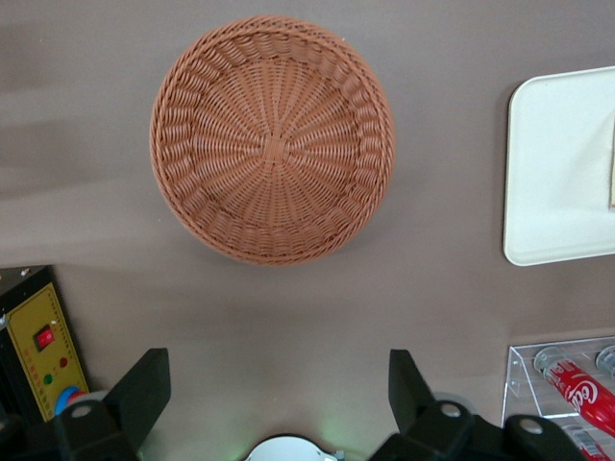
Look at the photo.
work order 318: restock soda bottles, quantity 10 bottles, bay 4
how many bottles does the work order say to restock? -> 10 bottles
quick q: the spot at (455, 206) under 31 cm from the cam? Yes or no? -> No.
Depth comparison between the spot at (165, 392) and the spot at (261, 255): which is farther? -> The spot at (261, 255).
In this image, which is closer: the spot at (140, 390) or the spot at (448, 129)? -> The spot at (140, 390).
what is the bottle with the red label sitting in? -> it's sitting in a clear plastic holder.
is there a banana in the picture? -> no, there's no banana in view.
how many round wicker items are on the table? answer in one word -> one
